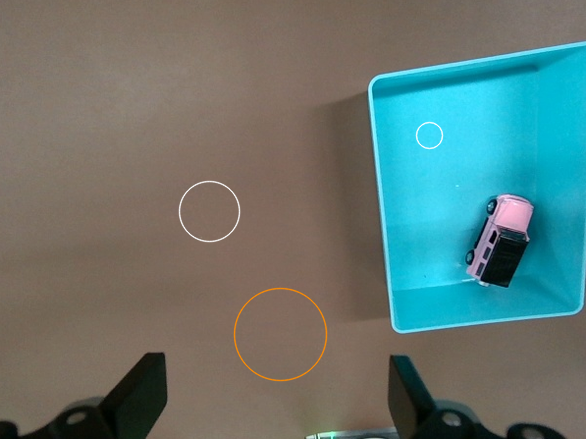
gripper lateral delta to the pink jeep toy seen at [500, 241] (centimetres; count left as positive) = -26.8
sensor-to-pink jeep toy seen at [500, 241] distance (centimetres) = 49.6
